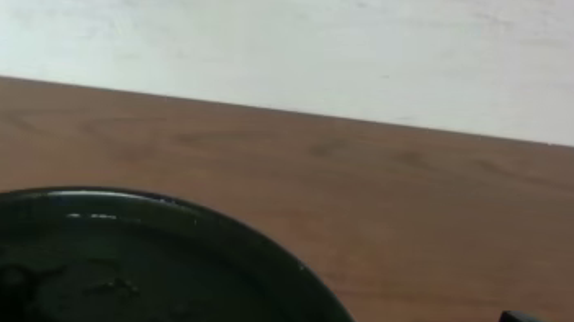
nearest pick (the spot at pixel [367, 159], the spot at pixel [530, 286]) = The spot at pixel [530, 286].
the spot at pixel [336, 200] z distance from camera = 0.474 metres.
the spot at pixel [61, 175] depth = 0.439 metres.
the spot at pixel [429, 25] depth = 0.592 metres.
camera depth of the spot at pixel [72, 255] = 0.337 metres.
